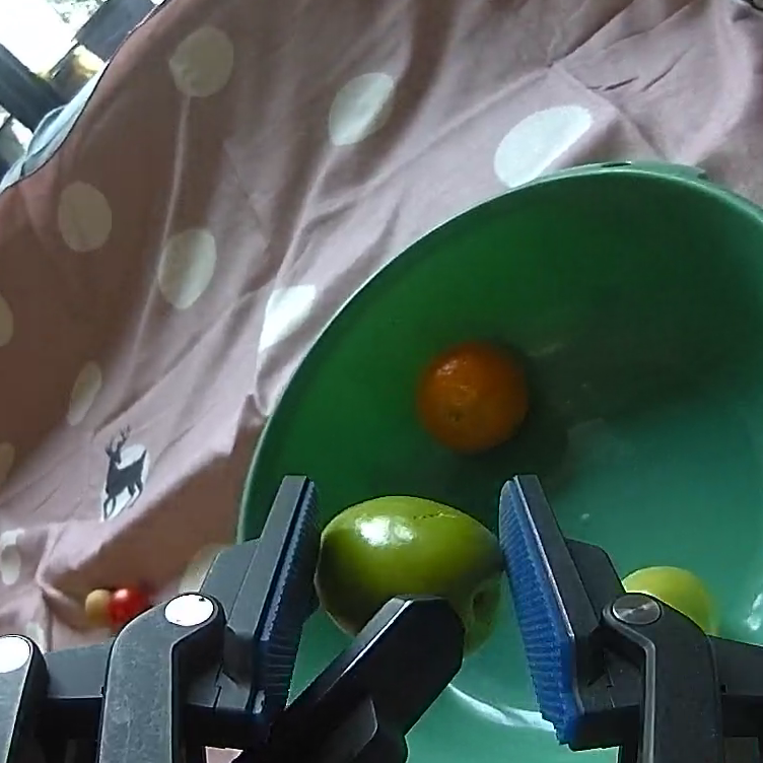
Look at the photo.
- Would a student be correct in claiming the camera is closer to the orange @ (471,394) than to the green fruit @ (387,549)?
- No
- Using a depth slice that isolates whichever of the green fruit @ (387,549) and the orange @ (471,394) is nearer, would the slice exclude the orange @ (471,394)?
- Yes
